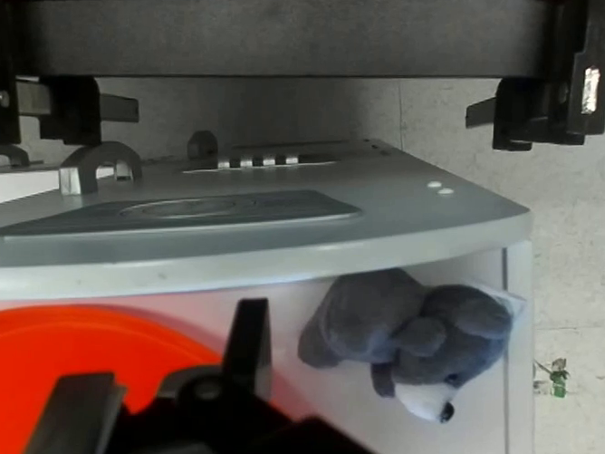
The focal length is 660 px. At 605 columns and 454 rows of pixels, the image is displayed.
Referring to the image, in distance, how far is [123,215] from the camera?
26.3 centimetres

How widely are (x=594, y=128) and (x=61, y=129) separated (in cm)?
28.4

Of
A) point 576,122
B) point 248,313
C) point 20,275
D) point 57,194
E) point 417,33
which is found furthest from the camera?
point 57,194

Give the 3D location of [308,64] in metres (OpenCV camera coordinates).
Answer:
(0.003, -0.079, 0.326)

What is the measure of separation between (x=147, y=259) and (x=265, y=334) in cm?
5.4

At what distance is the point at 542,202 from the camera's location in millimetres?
1011

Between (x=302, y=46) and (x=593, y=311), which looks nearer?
(x=302, y=46)

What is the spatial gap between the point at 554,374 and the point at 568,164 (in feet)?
1.121

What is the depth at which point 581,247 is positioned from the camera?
102.2cm

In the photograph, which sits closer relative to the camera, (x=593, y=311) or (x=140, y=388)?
(x=140, y=388)

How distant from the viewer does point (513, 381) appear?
0.229 meters

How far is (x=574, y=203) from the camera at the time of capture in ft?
3.309

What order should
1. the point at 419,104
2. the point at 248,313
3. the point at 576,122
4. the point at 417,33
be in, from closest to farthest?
1. the point at 248,313
2. the point at 576,122
3. the point at 417,33
4. the point at 419,104

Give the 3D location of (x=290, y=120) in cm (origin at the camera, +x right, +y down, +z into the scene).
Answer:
(-1.8, -15.9, 100.3)

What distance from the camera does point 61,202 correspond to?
34.6 centimetres

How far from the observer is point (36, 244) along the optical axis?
0.213 metres

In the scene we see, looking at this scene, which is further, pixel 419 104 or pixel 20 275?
pixel 419 104

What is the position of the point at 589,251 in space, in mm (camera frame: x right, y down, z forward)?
(450, 38, 1023)

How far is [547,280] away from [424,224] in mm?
910

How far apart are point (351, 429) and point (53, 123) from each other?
9.90 inches

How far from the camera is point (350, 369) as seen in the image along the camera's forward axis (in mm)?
231

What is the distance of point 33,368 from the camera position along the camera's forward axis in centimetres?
23.3

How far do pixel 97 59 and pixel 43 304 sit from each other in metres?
0.155
